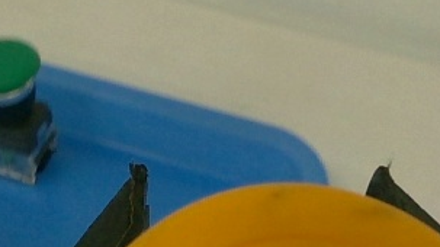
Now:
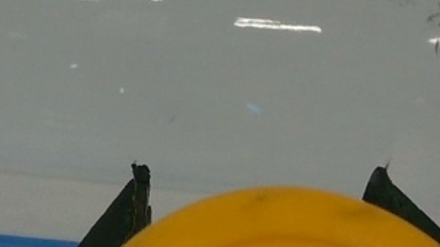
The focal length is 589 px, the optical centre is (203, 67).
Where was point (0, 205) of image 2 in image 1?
[116, 32]
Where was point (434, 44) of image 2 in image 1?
out of view
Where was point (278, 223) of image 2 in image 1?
moved
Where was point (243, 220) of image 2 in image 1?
moved
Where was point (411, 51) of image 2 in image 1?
out of view
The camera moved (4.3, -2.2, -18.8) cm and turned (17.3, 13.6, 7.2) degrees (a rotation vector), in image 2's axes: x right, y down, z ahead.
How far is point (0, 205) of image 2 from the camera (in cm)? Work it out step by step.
Same point in image 1: (116, 32)
Lens distortion: small
Corrected for the turn = (116, 32) rotated by (-17.3, -13.6, -7.2) degrees = (-33, 239)
Parallax in y = 239 - 205 = 34 px
Pixels from centre = 239 - 67 = 172 px
Depth = (focal length * move down - pixels from centre * move ahead) / parallax = (589 * (-2.2) - 172 * (-18.8)) / 34 = (-1295.8 - (-3233.6)) / 34 = 1937.8 / 34 = 57.0 cm
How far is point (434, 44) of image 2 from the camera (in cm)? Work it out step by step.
Same point in image 1: out of view, so can't triangulate
Estimated depth: about 65.3 cm
